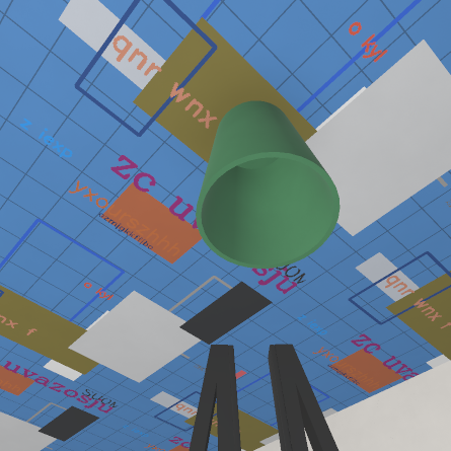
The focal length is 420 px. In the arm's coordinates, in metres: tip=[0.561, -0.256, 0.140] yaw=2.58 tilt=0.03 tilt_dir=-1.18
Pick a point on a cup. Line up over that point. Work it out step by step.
Cup: at (264, 192)
Spot straight below the gripper: (226, 57)
Error right in the image ≈ 0.028 m
Error up in the image ≈ -0.084 m
Image right, in the arm's axes = (cos(yaw), sin(yaw)) = (cos(2.58), sin(2.58)) = (-0.846, 0.533)
Image up, in the arm's axes = (-sin(yaw), cos(yaw)) = (-0.533, -0.846)
Move = error right × image right + error up × image up = 0.028 × (-0.846, 0.533) + (-0.084) × (-0.533, -0.846) = (0.021, 0.086) m
Target = tip + move = (0.561, -0.256) + (0.021, 0.086) = (0.582, -0.170) m
Length of the move = √(0.021² + 0.086²) = 0.089 m
Lined up before moving (within 0.02 m)? 0.089 ≥ 0.02, so no
